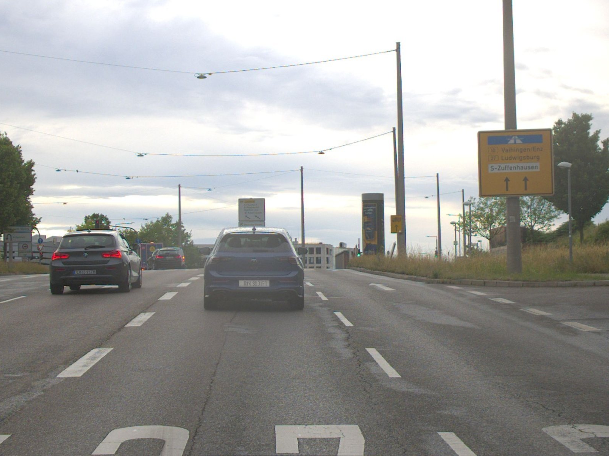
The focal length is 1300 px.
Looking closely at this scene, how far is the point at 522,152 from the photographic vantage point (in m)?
35.4

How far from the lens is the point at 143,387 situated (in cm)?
1208

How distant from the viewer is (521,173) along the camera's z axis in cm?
3542

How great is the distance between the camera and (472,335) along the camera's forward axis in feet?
57.8

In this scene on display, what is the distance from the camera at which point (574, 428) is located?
385 inches

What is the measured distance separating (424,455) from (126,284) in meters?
20.5

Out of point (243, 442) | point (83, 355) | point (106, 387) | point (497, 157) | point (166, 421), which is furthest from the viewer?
point (497, 157)

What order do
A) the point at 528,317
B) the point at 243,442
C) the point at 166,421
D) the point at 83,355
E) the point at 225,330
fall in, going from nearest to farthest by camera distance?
the point at 243,442 → the point at 166,421 → the point at 83,355 → the point at 225,330 → the point at 528,317

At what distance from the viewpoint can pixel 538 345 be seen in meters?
16.2

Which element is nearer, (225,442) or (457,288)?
(225,442)

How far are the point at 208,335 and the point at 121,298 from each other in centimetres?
948

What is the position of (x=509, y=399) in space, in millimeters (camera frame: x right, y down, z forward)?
(1764, 1473, 11264)

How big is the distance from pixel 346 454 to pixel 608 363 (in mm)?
6484

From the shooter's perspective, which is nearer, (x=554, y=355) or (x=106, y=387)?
(x=106, y=387)

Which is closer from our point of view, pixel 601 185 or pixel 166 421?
pixel 166 421

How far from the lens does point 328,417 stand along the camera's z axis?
10123mm

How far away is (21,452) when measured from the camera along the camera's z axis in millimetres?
8644

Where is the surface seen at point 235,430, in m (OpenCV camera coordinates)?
(-0.51, 1.48, 9.60)

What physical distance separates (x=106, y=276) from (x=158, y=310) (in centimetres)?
541

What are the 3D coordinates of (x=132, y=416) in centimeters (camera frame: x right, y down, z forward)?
(-136, 148, 1026)

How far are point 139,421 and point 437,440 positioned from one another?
2374 millimetres

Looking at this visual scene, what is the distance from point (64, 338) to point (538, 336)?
20.8ft

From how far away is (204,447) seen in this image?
29.2 feet
